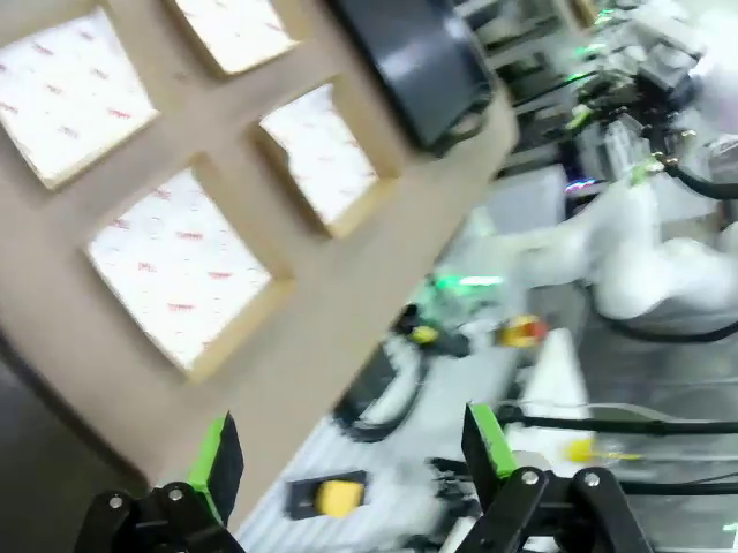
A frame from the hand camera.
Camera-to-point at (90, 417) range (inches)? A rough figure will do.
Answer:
It's roughly 10 in from the lens.
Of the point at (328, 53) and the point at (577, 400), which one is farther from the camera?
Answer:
The point at (577, 400).
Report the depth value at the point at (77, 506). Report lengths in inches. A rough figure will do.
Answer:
Estimated at 9 in.
